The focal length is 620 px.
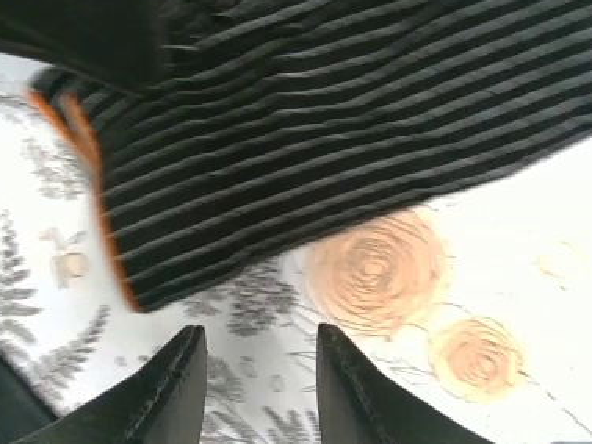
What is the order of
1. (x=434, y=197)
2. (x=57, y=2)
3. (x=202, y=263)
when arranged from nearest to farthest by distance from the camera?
(x=57, y=2), (x=202, y=263), (x=434, y=197)

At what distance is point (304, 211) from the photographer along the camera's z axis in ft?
0.553

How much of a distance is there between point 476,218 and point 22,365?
0.147 metres

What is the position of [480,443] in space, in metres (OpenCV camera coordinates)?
(0.024, 0.029, 0.079)

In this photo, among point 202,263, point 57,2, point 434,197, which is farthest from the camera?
point 434,197

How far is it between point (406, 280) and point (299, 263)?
32 mm

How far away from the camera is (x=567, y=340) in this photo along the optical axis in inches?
7.23

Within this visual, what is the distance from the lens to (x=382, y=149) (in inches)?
6.82

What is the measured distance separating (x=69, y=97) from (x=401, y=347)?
11.8cm

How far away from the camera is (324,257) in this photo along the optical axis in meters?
0.182

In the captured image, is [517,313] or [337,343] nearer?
[337,343]

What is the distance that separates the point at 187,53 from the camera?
15.7cm

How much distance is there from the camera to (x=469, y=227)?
0.589ft

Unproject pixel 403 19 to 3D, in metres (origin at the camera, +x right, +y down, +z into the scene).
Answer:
(0.028, -0.054, 0.168)

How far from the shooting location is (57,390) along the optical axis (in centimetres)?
19.0

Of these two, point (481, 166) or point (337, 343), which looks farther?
point (481, 166)

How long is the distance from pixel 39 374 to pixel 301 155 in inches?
4.29

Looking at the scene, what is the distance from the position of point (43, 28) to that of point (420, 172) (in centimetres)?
10.3

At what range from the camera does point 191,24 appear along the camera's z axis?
15.9 cm

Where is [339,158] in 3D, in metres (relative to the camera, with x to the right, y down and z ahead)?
(0.011, -0.017, 0.169)

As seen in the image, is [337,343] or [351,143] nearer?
[337,343]

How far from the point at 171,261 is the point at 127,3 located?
0.061m

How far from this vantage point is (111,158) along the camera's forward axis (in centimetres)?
15.8
